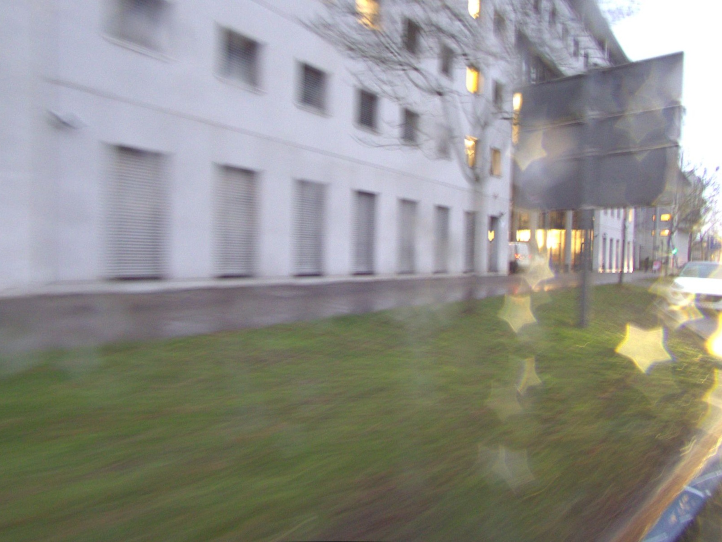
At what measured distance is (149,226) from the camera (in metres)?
10.4

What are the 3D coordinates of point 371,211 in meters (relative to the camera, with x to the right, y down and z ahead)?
(0.37, -2.12, 16.65)

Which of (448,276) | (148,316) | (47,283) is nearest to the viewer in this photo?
(148,316)

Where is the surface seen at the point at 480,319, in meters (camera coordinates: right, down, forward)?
(2.02, 0.79, 7.77)

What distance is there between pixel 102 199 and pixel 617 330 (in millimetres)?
10510

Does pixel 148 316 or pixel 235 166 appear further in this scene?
pixel 235 166

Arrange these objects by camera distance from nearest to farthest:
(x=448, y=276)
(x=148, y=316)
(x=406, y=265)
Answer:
(x=148, y=316)
(x=406, y=265)
(x=448, y=276)

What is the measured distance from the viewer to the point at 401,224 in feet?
59.6

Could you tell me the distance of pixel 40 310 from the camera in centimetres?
686

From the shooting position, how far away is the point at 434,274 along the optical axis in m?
19.8

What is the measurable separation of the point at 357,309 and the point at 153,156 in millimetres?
6182

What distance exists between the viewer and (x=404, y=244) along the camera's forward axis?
18.3m

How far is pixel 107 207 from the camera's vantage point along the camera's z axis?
9634mm

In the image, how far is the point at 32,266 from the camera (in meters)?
8.41

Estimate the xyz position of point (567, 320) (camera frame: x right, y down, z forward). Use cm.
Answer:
(393, 90, 879)

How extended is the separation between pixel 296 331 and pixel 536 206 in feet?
18.9

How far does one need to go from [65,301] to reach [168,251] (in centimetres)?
282

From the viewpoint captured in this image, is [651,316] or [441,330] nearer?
[441,330]

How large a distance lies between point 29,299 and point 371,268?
10.8m

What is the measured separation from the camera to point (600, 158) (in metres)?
8.51

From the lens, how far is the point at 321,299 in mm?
10023

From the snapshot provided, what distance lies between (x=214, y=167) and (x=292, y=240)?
125 inches

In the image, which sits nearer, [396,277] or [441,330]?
[441,330]
